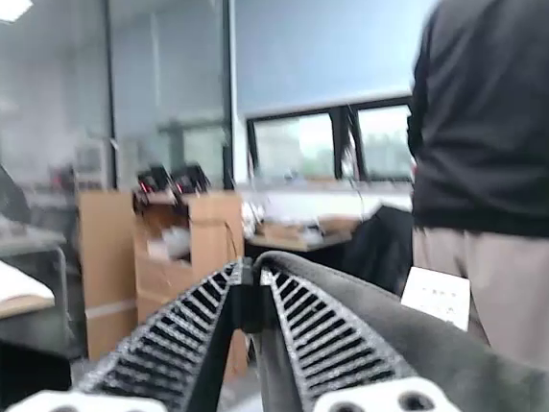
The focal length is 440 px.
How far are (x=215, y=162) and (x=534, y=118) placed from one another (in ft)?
9.237

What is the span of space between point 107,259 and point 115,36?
1.539 m

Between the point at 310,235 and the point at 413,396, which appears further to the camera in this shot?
the point at 310,235

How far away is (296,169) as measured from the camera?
2971 mm

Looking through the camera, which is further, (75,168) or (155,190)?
(75,168)

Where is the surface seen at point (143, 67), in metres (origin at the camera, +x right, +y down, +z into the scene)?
(-0.901, -0.950, 2.980)

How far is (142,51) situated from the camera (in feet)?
9.794

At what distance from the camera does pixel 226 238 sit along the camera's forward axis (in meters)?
1.896

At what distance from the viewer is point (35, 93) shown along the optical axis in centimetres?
250.0

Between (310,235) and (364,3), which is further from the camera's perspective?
(364,3)

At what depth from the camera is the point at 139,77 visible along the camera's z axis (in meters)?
2.960

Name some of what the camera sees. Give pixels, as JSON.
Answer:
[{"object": "shirt", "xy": [409, 332]}]

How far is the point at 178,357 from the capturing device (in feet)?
0.286

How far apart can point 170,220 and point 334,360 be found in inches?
84.12

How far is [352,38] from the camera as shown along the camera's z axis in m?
2.665

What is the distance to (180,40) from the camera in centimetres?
317.7

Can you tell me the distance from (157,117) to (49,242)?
44.03 inches

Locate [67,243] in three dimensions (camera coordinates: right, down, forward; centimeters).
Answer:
(-118.1, 21.3, 250.8)
